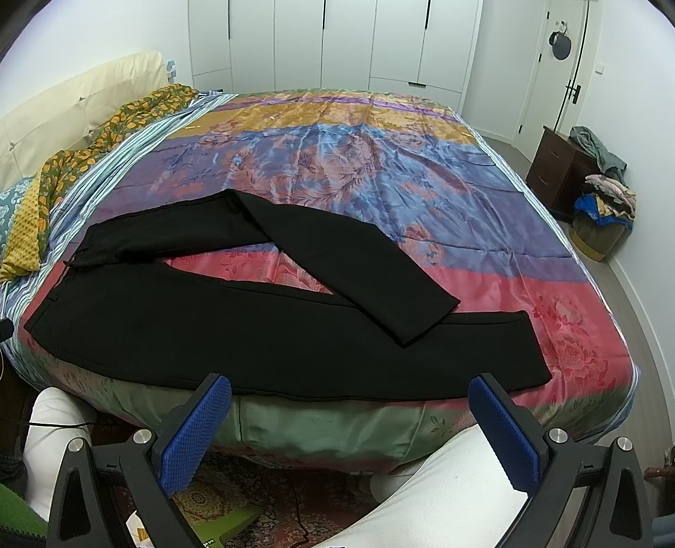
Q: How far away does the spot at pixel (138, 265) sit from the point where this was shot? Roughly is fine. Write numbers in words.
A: Forty-three centimetres
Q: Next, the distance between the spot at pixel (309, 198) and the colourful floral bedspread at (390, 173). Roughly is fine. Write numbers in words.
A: Twenty-four centimetres
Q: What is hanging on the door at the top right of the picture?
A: A dark cap or hat seems to be hanging there.
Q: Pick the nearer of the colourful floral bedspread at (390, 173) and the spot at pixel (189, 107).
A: The colourful floral bedspread at (390, 173)
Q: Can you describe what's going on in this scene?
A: A pair of black trousers is laid out on a bed with a shiny, multicoloured floral cover, with one leg bent across the other. Two dark gripper fingers with blue pads reach in from the bottom, and someone's legs in white trousers are visible beside the bed. White wardrobes line the back wall, and a dark cabinet with clothes on it stands to the right.
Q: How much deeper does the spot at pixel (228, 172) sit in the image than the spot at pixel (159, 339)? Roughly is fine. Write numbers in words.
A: Thirty-five centimetres
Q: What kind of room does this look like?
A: It looks like a bedroom with white walls and a large bed in the middle.
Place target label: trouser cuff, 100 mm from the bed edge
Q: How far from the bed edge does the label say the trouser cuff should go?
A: The label says it should go 100 mm from the bed edge.
